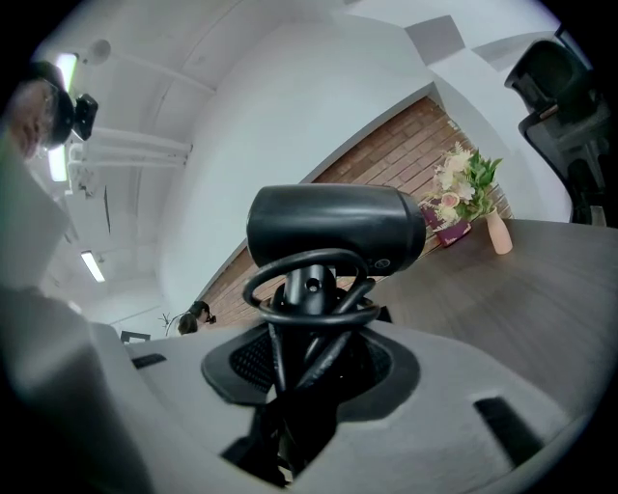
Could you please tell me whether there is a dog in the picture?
No, there is no dog in view.

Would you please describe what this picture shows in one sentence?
A fisheye view of an indoor room shows a black cylindrical device with a coiled cable in the foreground, with a vase of flowers on a dark table, a black chair and a partly brick wall behind it.

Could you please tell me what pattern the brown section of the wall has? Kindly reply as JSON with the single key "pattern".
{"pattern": "brick"}

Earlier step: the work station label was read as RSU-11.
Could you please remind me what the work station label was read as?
It was RSU-11.

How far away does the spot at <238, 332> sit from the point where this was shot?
6.9 cm

